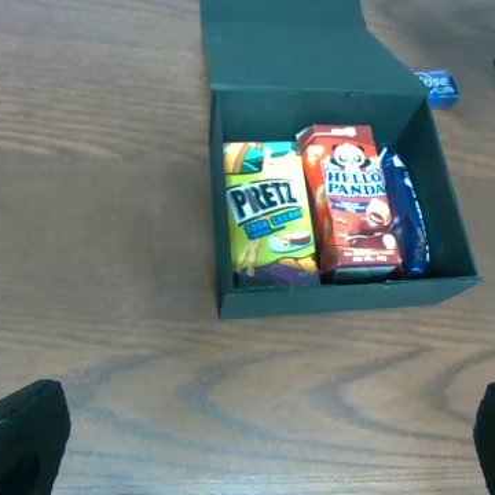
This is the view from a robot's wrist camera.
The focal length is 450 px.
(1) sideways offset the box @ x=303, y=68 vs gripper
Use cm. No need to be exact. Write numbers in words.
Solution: right: three centimetres
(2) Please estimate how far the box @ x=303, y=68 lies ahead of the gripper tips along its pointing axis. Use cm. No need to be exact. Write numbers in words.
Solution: thirty-eight centimetres
